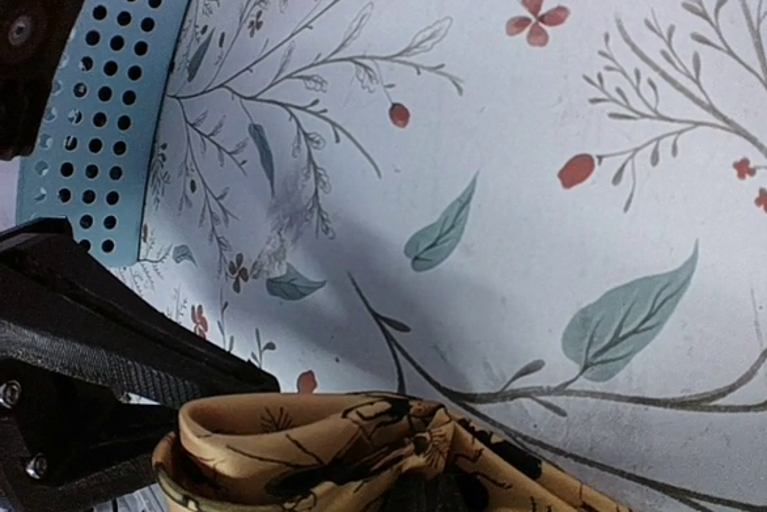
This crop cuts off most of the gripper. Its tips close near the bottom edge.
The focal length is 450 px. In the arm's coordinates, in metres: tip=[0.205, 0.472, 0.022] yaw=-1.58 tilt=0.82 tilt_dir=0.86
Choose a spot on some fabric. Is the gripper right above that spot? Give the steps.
Fabric: pixel (278, 481)
Where the gripper would land: (427, 491)
Error right in the image ≈ -0.008 m
Error up in the image ≈ 0.012 m
Image right, in the arm's axes = (cos(yaw), sin(yaw)) = (cos(-1.58), sin(-1.58)) = (-0.009, -1.000)
Image up, in the arm's axes = (-sin(yaw), cos(yaw)) = (1.000, -0.009)
Move = error right × image right + error up × image up = -0.008 × (-0.009, -1.000) + 0.012 × (1.000, -0.009) = (0.012, 0.008) m
Goal = tip + move = (0.205, 0.472) + (0.012, 0.008) = (0.217, 0.480) m
Distance to move = √(0.012² + 0.008²) = 0.014 m
Lined up (within 0.02 m)? 0.014 < 0.02, so yes
